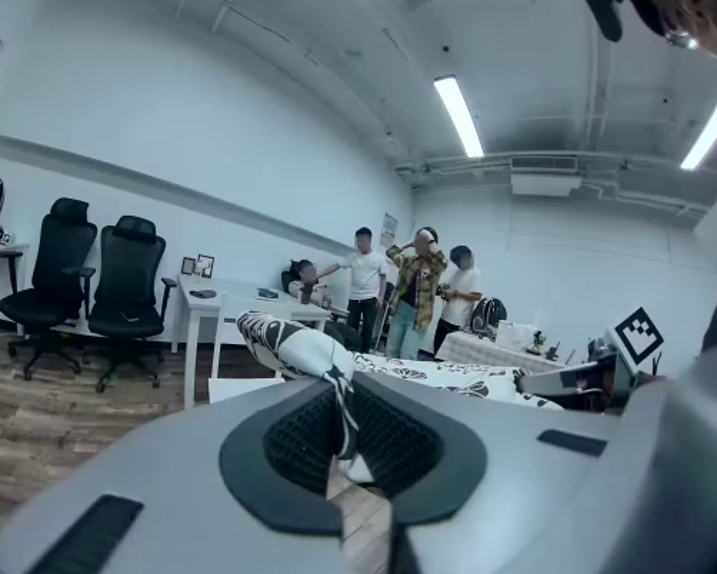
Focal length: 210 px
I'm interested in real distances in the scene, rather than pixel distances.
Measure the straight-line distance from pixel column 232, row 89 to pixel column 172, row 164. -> 0.76 m
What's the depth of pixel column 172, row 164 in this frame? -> 1.03 m
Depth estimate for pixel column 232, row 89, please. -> 1.10 m
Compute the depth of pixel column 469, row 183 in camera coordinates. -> 2.99 m
